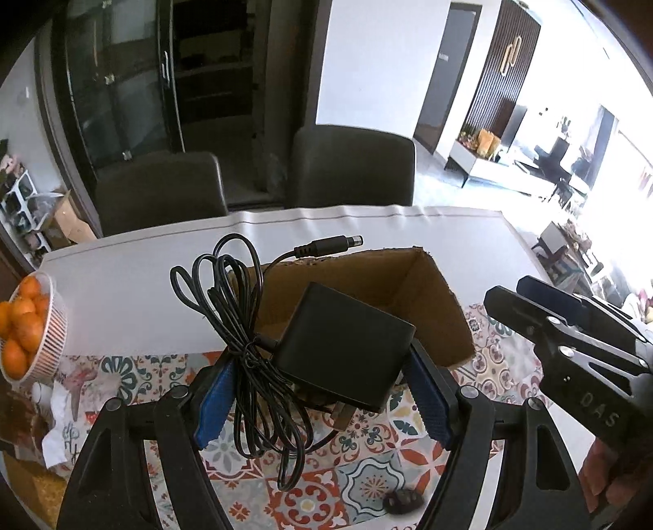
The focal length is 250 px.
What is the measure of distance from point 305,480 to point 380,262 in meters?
0.304

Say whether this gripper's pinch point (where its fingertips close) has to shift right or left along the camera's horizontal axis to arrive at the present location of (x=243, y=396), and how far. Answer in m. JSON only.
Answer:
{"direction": "left", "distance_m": 0.037}

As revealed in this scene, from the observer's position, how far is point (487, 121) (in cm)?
191.8

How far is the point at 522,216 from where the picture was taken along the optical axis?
6.938 feet

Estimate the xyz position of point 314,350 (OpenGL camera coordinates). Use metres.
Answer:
(-0.003, -0.029, -0.095)

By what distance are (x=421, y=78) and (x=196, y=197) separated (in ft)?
4.288

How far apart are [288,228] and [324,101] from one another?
94.2 centimetres

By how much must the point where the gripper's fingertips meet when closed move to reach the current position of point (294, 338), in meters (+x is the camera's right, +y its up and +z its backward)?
(-0.011, 0.011, 0.035)

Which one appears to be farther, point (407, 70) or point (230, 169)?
point (230, 169)

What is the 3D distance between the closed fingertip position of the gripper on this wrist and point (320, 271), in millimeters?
152

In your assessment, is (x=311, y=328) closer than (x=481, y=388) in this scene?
Yes

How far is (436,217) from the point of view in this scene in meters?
0.596

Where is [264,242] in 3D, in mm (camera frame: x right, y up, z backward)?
(-115, 68, -477)

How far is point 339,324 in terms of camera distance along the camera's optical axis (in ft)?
0.328

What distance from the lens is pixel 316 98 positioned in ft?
3.285

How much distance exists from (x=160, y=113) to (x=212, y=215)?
3.360ft

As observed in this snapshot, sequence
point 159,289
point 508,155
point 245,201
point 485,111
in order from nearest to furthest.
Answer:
point 159,289
point 245,201
point 485,111
point 508,155

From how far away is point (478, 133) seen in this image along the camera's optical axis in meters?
1.995

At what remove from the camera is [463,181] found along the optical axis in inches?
90.42

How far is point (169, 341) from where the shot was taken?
0.337 metres

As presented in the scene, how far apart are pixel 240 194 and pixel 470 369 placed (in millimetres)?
1722

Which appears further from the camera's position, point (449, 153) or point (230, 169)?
point (449, 153)

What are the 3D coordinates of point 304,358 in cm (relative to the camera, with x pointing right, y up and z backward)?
(-0.8, -3.1, -9.3)

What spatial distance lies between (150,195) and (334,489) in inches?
26.35

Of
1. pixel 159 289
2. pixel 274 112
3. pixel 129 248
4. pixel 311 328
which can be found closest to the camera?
pixel 311 328

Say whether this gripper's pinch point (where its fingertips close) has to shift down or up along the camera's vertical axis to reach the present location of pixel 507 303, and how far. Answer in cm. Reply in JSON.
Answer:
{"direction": "up", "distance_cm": 2.1}

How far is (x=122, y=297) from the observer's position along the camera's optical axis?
363 millimetres
